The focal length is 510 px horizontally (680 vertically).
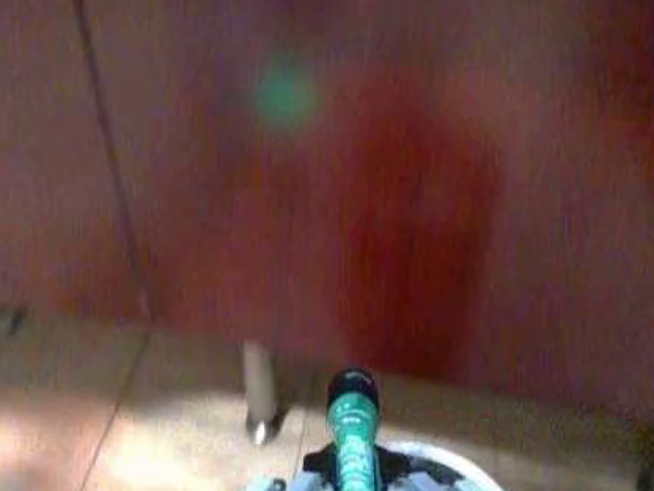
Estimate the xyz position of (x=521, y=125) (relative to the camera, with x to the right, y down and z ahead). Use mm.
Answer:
(170, -78, 458)

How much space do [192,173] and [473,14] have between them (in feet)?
0.965

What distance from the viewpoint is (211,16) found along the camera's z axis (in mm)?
460

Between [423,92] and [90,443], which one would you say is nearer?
[423,92]

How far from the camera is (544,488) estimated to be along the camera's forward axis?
0.759m

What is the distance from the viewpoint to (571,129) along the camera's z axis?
45.2cm

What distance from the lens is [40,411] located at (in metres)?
0.816

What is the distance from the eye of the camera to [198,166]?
0.533m

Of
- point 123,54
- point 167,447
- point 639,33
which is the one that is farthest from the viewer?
point 167,447

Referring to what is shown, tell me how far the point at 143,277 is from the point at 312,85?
0.289 m

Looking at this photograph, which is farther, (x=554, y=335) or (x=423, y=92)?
(x=554, y=335)

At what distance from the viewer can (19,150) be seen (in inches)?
22.04

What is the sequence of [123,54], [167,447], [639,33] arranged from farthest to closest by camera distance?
[167,447] > [123,54] > [639,33]

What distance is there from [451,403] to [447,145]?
1.524ft

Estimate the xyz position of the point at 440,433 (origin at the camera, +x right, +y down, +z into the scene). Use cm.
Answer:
(18.3, 22.7, 81.1)

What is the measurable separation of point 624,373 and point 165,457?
0.633m

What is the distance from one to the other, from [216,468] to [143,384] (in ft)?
0.604

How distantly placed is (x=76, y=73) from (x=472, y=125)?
37.7 centimetres

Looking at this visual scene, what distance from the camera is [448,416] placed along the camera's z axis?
833mm

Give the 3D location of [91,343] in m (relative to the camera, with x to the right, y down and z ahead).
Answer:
(-0.420, 0.132, 0.905)

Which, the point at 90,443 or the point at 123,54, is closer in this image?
the point at 123,54

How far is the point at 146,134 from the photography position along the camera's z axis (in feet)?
1.724

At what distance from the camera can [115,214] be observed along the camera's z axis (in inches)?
22.94
